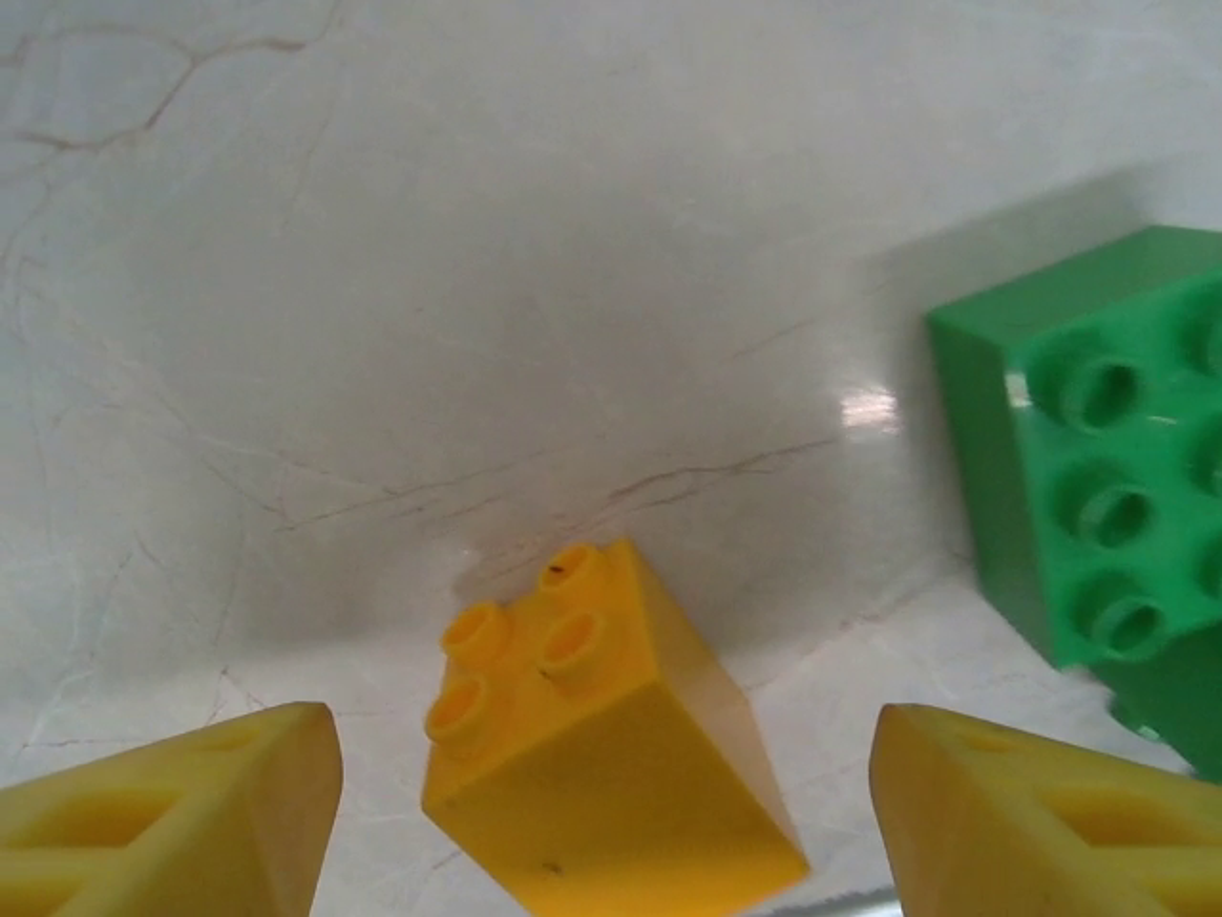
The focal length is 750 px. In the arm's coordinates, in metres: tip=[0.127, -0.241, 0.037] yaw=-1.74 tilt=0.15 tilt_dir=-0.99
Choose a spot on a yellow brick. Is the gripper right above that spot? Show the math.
Yellow brick: at (600, 774)
Where the gripper would land: (606, 744)
Gap right in the picture ≈ -0.003 m
Gap up in the picture ≈ 0.004 m
Picture right, in the arm's axes = (cos(yaw), sin(yaw)) = (cos(-1.74), sin(-1.74)) = (-0.168, -0.986)
Picture up, in the arm's axes = (-sin(yaw), cos(yaw)) = (0.986, -0.168)
Move = gap right * picture right + gap up * picture up = -0.003 * (-0.168, -0.986) + 0.004 * (0.986, -0.168) = (0.004, 0.002) m
Target = tip + move = (0.127, -0.241) + (0.004, 0.002) = (0.131, -0.239) m
Distance to move = sqrt(0.004^2 + 0.002^2) = 0.004 m
Lined up (within 0.02 m)? 0.004 < 0.02, so yes
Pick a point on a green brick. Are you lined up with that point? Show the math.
Green brick: at (1079, 371)
Where the gripper would land: (606, 744)
Gap right in the picture ≈ 0.051 m
Gap up in the picture ≈ 0.045 m
Picture right, in the arm's axes = (cos(yaw), sin(yaw)) = (cos(-1.74), sin(-1.74)) = (-0.168, -0.986)
Picture up, in the arm's axes = (-sin(yaw), cos(yaw)) = (0.986, -0.168)
Move = gap right * picture right + gap up * picture up = 0.051 * (-0.168, -0.986) + 0.045 * (0.986, -0.168) = (0.036, -0.058) m
Target = tip + move = (0.127, -0.241) + (0.036, -0.058) = (0.163, -0.299) m
Distance to move = sqrt(0.036^2 + (-0.058)^2) = 0.068 m
Lined up (within 0.02 m)? 0.068 >= 0.02, so no
